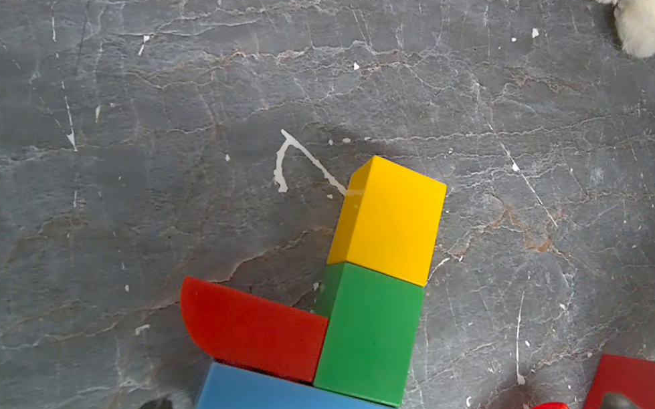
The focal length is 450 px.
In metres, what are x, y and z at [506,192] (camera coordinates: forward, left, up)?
(0.214, -0.090, 0.006)

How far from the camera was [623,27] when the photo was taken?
0.236 meters

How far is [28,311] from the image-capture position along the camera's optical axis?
0.539ft

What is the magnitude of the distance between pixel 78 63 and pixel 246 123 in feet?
0.208

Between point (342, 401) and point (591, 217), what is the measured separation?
0.163 metres

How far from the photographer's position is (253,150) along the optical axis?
7.44 inches

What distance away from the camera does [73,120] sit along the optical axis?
17.6 centimetres

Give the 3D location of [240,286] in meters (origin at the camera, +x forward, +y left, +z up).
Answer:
(0.180, 0.032, -0.029)

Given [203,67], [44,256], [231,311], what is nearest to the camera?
[231,311]

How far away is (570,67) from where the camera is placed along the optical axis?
0.780ft

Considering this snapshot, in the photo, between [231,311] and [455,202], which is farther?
[455,202]

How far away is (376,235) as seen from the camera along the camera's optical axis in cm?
16.2

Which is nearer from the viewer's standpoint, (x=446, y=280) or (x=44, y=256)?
(x=44, y=256)

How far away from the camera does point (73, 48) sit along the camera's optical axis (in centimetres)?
18.0

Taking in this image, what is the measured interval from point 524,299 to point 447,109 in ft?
0.307

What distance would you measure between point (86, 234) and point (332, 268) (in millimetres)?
87

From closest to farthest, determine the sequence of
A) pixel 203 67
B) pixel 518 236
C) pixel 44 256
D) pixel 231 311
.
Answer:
pixel 231 311
pixel 44 256
pixel 203 67
pixel 518 236

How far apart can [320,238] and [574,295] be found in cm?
13.1

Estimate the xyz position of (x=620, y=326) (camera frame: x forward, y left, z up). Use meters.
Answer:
(0.217, -0.151, -0.059)

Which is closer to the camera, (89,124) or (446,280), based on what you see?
(89,124)

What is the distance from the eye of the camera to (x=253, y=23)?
7.79 inches

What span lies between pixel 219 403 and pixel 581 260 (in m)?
0.180

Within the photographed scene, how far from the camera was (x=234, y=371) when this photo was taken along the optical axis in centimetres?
14.6
